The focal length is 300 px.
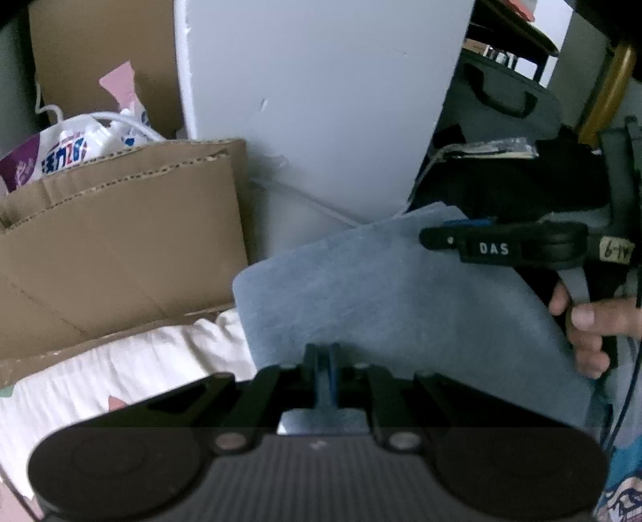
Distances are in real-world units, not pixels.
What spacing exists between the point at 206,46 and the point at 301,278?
157mm

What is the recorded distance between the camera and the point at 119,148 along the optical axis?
18.3 cm

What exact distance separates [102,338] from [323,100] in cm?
31.7

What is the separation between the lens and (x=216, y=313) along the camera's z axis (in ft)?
0.981

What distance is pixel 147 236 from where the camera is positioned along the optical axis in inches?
7.69

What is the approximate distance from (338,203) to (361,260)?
0.363 feet

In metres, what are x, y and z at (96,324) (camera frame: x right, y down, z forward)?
(-0.230, 0.040, 0.250)

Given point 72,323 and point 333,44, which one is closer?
point 333,44

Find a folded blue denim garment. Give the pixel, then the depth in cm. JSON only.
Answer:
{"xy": [384, 289], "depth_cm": 18.4}

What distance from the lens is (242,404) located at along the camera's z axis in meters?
0.077

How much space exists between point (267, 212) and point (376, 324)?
0.479ft

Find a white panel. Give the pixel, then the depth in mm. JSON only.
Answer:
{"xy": [313, 100], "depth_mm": 188}

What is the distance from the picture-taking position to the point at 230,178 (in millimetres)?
172

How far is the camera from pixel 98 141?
17.2cm

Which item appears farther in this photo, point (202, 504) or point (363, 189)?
point (363, 189)

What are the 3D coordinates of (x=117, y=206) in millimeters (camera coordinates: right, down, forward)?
(-136, -54, 166)

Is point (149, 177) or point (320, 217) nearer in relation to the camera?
point (149, 177)

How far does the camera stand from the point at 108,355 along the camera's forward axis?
0.810 ft

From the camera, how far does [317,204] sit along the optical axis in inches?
10.78

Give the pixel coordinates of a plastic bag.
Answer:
(76, 145)
